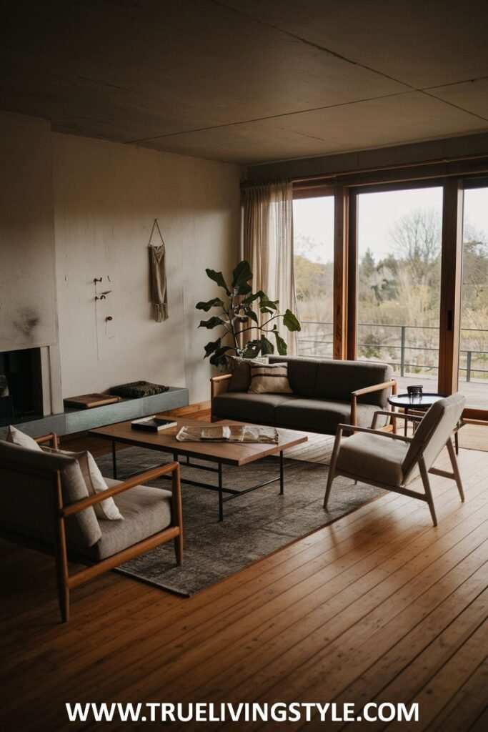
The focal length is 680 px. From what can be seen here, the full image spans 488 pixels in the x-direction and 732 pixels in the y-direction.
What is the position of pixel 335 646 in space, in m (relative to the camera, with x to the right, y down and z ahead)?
(0.38, 1.16, 2.82)

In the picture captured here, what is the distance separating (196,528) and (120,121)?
139 inches

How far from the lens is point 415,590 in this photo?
331cm

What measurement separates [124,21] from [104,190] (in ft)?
10.5

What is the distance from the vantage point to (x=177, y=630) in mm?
2959

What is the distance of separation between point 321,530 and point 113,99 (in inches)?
134

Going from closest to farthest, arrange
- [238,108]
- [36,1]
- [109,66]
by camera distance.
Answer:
[36,1], [109,66], [238,108]

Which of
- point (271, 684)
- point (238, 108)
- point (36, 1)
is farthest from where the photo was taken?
point (238, 108)

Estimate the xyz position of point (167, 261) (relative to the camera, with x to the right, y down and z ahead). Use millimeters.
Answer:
(-819, -1113, 7324)

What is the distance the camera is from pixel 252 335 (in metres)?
8.16

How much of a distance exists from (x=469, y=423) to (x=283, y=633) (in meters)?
4.47

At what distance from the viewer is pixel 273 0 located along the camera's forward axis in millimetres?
3246

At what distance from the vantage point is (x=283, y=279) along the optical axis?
7.86m

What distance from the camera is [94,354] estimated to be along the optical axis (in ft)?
21.7

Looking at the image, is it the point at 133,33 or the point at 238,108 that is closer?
the point at 133,33

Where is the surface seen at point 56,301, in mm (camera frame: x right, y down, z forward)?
(-1644, -568, 6008)

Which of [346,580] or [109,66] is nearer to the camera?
[346,580]

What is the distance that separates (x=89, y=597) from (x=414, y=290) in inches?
198

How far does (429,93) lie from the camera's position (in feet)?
16.2

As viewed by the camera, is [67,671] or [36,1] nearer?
[67,671]

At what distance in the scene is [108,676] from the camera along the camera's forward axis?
2.61 m

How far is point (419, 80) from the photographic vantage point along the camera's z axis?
4.60 m

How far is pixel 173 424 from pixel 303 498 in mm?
1069
